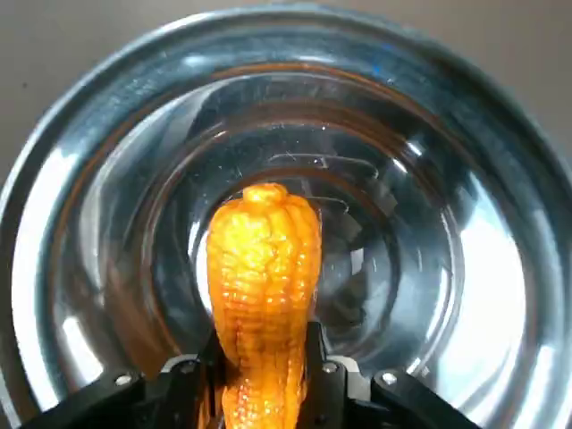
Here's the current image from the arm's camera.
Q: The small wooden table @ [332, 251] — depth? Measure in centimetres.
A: Small wooden table not found
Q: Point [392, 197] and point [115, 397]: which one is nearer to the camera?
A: point [115, 397]
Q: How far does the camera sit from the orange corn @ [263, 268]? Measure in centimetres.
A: 12.1
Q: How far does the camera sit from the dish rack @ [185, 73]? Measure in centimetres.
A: No dish rack visible
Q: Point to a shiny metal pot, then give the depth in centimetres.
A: [500, 295], 18.8cm
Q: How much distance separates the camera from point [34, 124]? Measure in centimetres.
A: 28.6
